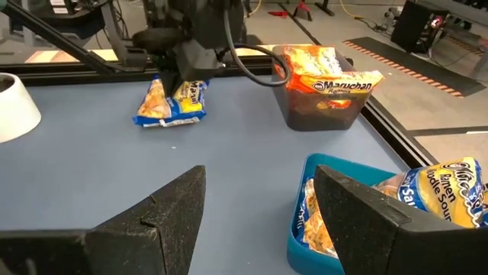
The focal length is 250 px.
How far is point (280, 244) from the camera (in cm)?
28.3
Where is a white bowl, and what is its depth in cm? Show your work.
Location: (15, 107)
Edges: (20, 80), (20, 135)
Span in the image = 135 - 80 = 55 px
Physical span: about 8.6 cm
Distance from the camera = focal length * physical span / span in the image = 250 * 8.6 / 55 = 39.1 cm
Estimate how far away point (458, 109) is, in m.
1.979
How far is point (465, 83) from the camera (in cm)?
230.6
